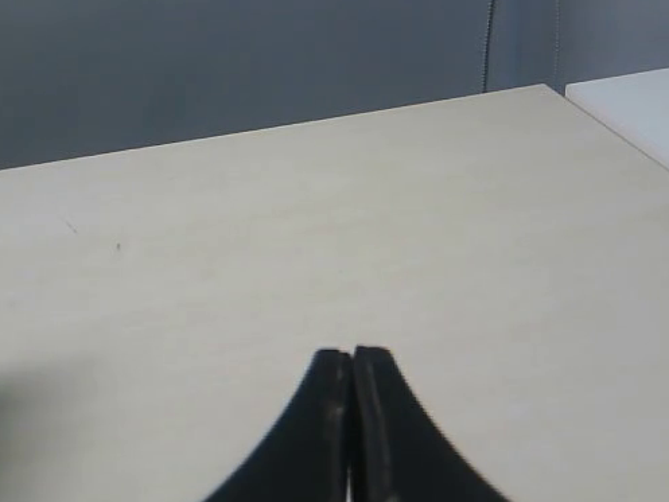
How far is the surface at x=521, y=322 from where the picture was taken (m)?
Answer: approx. 0.409 meters
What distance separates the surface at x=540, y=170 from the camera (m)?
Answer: approx. 0.563 meters
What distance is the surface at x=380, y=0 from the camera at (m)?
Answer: approx. 0.882 meters
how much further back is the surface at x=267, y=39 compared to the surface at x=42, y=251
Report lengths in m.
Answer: approx. 0.366 meters
